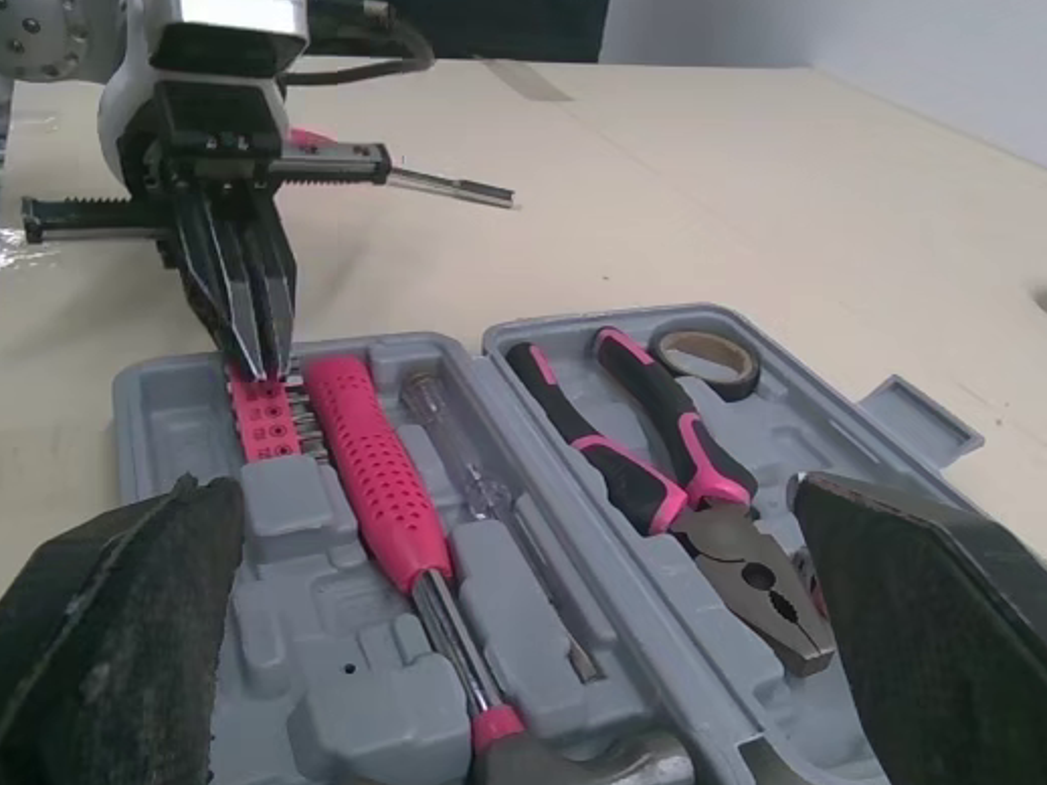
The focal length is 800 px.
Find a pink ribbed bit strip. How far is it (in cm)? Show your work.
Pixel: (267, 427)
Edge pixels: (236, 416), (289, 405)
Span in the image = sqrt((289 - 236)^2 + (416 - 405)^2) = 54 px
Actual span ≈ 1.7 cm
Depth = focal length * actual span / span in the image = 800 * 1.7 / 54 = 25.2 cm
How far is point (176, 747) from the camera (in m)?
0.074
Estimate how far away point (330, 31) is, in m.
0.260
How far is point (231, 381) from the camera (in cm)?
25.8
